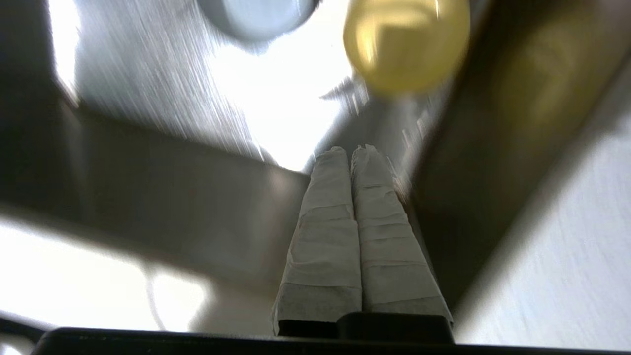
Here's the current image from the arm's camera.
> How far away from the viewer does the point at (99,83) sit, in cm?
36.0 cm
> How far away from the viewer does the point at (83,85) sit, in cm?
35.8 cm
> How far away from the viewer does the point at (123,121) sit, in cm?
37.1 cm
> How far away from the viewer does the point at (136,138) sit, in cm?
37.6 cm
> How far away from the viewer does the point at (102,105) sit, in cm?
36.6 cm
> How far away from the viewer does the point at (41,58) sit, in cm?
34.6 cm
